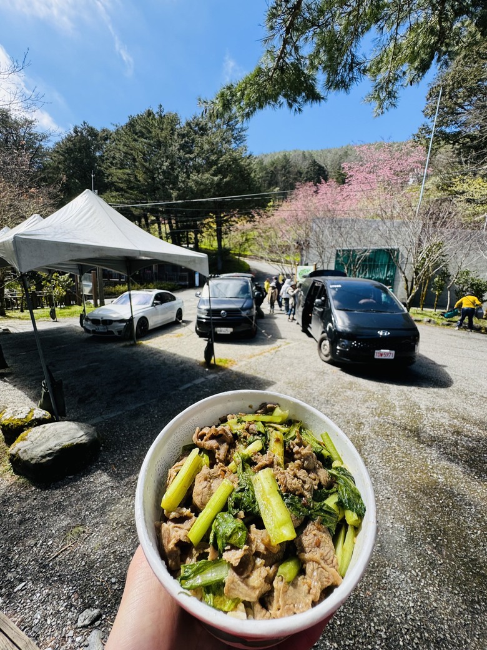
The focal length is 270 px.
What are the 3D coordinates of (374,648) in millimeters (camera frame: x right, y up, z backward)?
(718, -1774, -1477)

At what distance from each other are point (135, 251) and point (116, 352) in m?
3.71

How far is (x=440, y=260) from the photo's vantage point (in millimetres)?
13633

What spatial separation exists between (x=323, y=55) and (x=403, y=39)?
35.5 inches

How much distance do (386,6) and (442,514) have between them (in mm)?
5042

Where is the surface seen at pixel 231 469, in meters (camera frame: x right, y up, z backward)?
(-0.04, -0.55, -1.02)

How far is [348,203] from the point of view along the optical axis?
60.2ft

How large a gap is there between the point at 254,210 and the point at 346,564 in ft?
92.4

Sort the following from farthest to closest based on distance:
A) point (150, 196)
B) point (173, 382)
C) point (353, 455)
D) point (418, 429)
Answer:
point (150, 196)
point (173, 382)
point (418, 429)
point (353, 455)

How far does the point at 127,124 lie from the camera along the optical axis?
26531mm

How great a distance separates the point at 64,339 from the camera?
27.1 feet

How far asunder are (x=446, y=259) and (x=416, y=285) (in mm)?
3015

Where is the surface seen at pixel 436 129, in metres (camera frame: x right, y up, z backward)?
(11.64, 11.79, -16.25)

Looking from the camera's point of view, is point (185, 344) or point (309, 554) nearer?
point (309, 554)

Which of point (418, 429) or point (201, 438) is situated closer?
point (201, 438)

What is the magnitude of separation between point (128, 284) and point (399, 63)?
7.84 m

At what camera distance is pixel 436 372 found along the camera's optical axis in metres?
5.70

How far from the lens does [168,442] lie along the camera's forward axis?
3.59 ft

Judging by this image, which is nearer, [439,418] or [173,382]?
[439,418]

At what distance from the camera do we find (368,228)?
1595cm

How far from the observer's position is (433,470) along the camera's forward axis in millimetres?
2879

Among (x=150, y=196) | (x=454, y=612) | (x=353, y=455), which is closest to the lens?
(x=353, y=455)

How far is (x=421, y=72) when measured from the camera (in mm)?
3115
